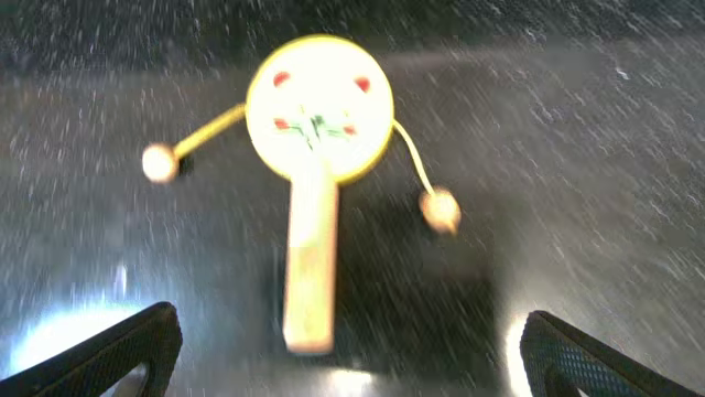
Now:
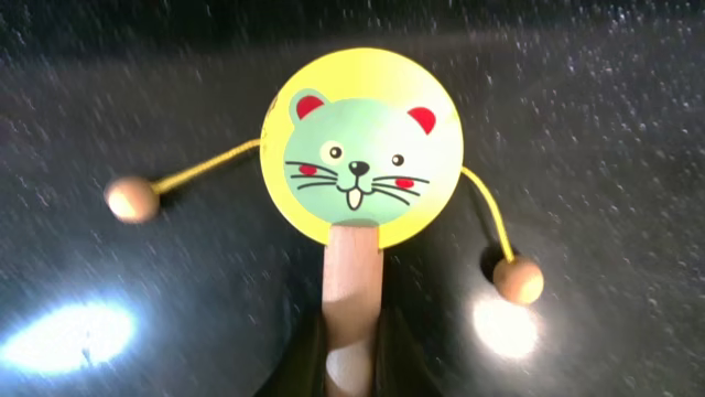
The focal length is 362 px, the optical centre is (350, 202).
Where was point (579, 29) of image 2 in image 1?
[497, 42]
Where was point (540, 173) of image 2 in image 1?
[467, 146]
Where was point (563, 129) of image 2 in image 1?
[484, 114]
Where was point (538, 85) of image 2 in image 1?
[466, 82]
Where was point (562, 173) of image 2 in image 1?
[484, 147]
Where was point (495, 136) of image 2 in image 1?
[434, 119]
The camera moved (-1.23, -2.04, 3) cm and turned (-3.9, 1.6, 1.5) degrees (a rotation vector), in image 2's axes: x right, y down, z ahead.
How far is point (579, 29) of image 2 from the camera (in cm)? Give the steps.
Match in image 1: (497, 42)
Lens distortion: small
With the camera's turn undone = (497, 42) rotated by (3.9, -1.6, -1.5) degrees = (485, 10)
Parallax in x = 485 - 579 = -94 px
Pixels from centre = 485 - 350 = 135 px
Depth = (focal length · move right - pixels from centre · move ahead) / parallax = (362 · (-1.23) - 135 · 3) / (-94) = (-445.26 - 405) / (-94) = -850.26 / (-94) = 9.0 cm
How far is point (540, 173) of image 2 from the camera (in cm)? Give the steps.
Match in image 1: (467, 146)
Lens distortion: small
With the camera's turn undone = (467, 146) rotated by (3.9, -1.6, -1.5) degrees = (456, 118)
Parallax in x = 456 - 540 = -84 px
Pixels from centre = 456 - 350 = 106 px
Depth = (focal length · move right - pixels from centre · move ahead) / parallax = (362 · (-1.23) - 106 · 3) / (-84) = (-445.26 - 318) / (-84) = -763.26 / (-84) = 9.1 cm
